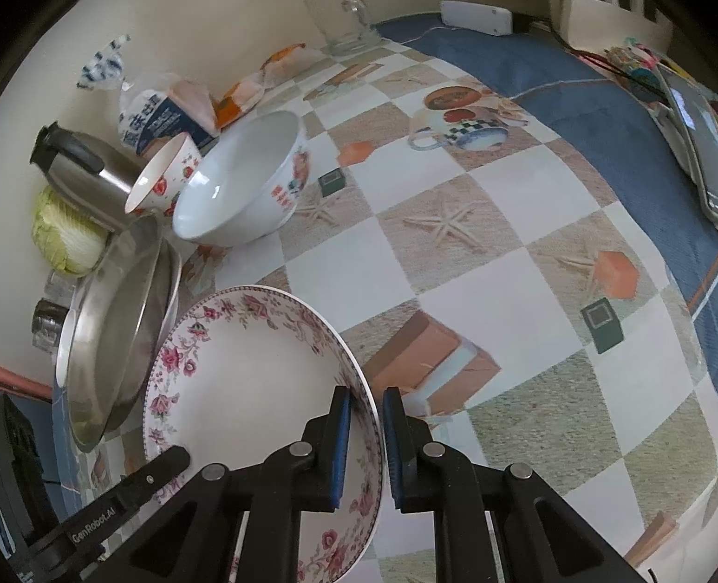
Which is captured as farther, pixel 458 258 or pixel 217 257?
pixel 217 257

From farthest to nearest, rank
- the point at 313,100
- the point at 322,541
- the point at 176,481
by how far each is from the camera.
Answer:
1. the point at 313,100
2. the point at 176,481
3. the point at 322,541

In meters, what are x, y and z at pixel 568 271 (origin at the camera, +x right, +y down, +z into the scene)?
(0.109, -0.013, 0.120)

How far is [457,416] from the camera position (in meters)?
0.12

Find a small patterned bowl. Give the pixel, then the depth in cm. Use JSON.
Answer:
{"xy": [166, 178], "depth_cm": 22.2}

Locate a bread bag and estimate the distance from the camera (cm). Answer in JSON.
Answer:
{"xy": [159, 115], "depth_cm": 26.9}

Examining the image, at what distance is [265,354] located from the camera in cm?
15.4

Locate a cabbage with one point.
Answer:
(68, 234)

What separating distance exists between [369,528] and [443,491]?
2.12 inches

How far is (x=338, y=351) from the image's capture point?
0.389ft

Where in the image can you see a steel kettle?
(80, 164)

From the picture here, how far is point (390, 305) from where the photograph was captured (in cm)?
14.8

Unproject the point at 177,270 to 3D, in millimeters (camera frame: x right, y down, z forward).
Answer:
(-139, -19, 187)

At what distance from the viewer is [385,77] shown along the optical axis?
24.6 cm

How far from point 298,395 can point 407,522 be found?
8.6cm

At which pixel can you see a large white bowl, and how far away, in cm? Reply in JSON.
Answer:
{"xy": [240, 178], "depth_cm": 20.5}

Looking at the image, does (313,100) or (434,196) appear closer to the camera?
(434,196)

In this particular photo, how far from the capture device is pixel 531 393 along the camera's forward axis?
0.350 ft

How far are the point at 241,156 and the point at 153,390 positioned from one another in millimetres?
193

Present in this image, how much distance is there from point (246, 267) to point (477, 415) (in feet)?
0.59

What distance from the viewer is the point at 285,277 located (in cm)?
18.2

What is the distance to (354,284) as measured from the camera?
16.1cm

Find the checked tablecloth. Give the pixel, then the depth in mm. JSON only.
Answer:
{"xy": [498, 280], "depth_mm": 132}
